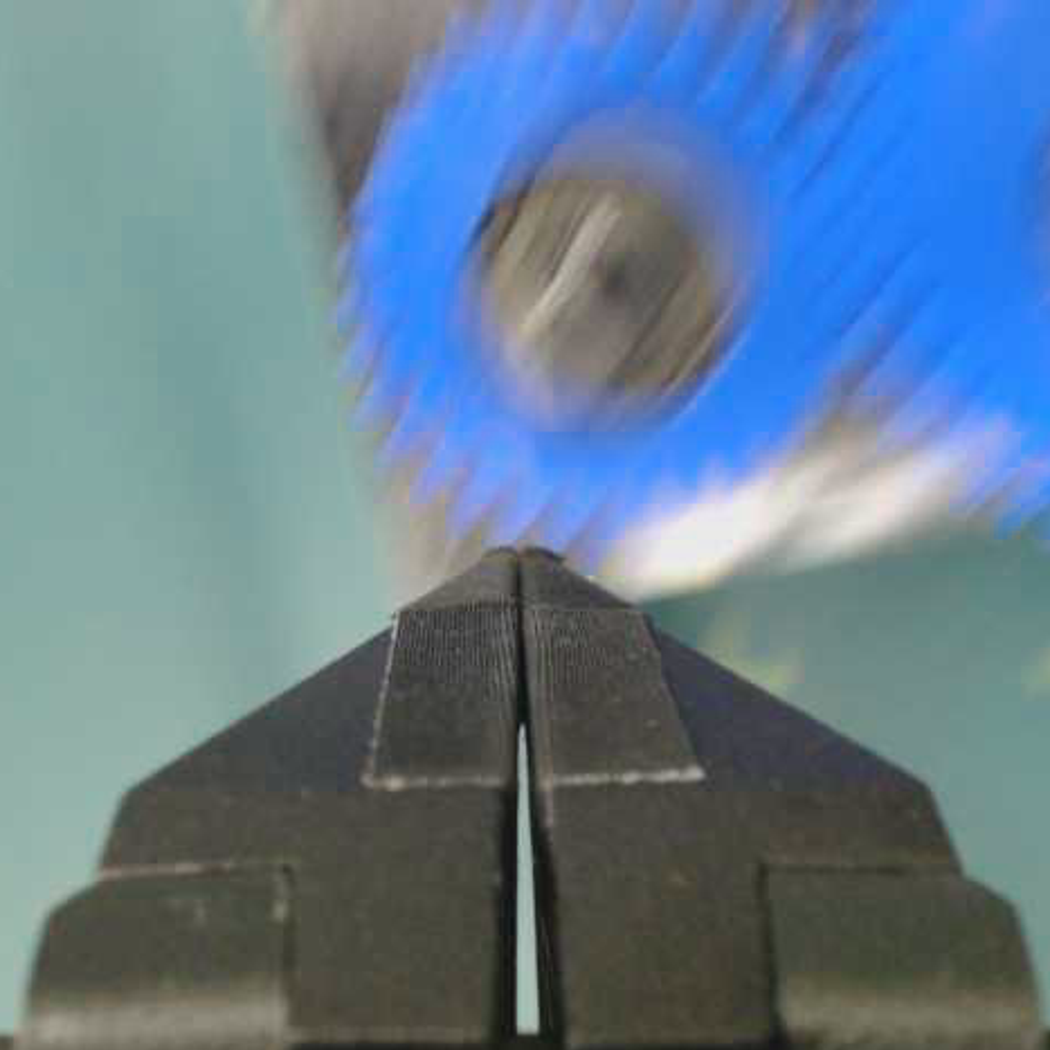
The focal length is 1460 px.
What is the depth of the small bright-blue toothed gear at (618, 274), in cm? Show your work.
True span ≈ 6.7 cm
Edge pixels: (351, 274), (877, 274)
Apparent span = 877 - 351 = 526 px
Distance = focal length · true span / apparent span = 1460 · 6.7 / 526 = 18.6 cm
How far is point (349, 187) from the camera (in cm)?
22.4
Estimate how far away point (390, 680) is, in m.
0.112
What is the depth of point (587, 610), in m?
0.130
